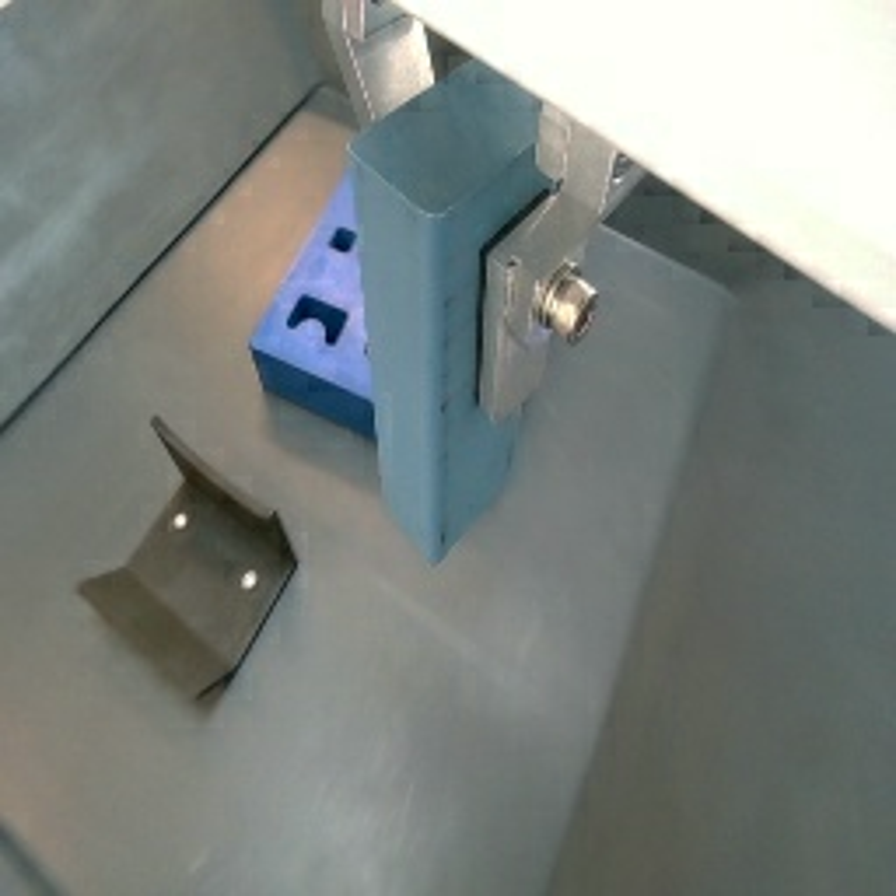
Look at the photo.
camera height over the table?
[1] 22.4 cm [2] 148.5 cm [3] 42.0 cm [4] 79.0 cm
3
